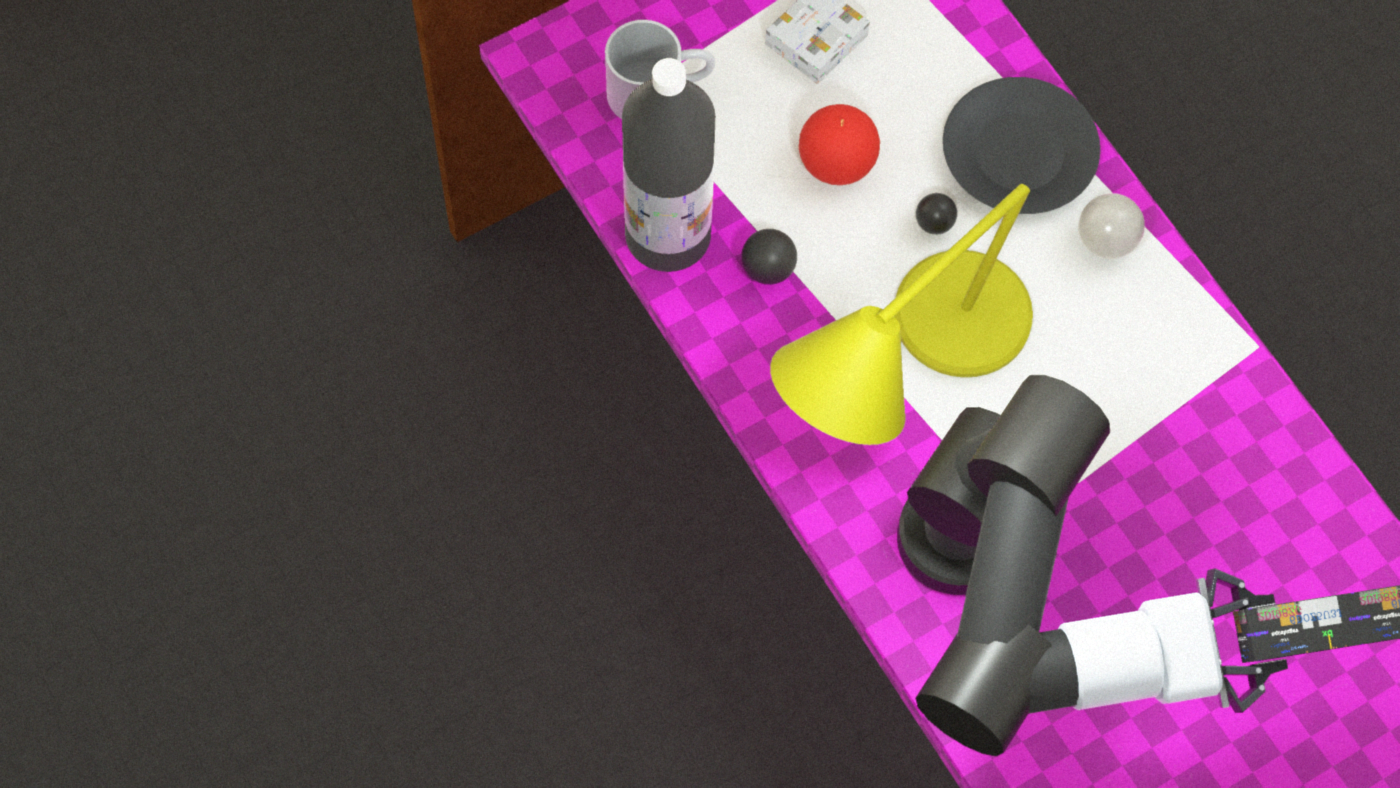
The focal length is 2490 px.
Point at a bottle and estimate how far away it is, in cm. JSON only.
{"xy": [668, 169], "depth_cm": 233.0}
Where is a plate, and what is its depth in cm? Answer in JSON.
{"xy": [1021, 143], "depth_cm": 258.4}
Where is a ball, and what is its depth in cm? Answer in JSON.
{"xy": [769, 256], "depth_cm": 247.0}
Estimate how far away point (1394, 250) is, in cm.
328.8
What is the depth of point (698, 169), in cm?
235.1
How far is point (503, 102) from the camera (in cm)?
303.6
